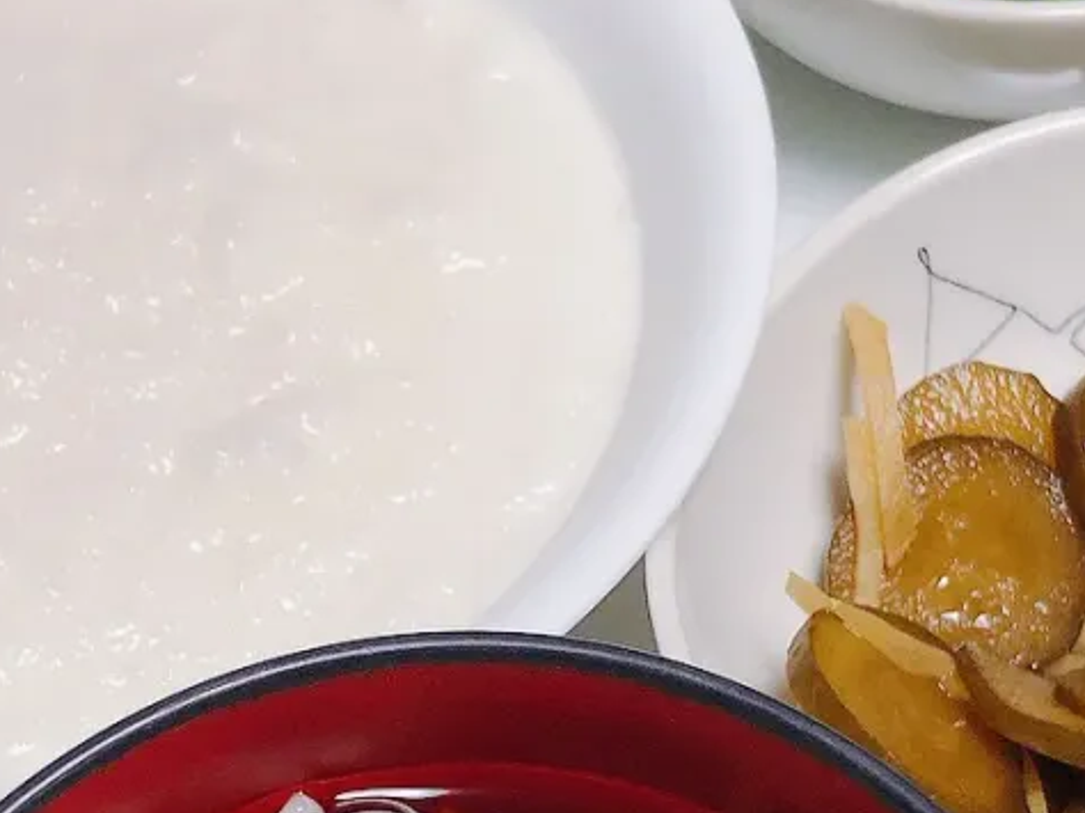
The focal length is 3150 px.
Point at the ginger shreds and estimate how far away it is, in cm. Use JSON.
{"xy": [882, 427], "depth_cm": 31.6}
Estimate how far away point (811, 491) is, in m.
0.329
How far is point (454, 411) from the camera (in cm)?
30.5
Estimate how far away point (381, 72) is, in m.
0.323
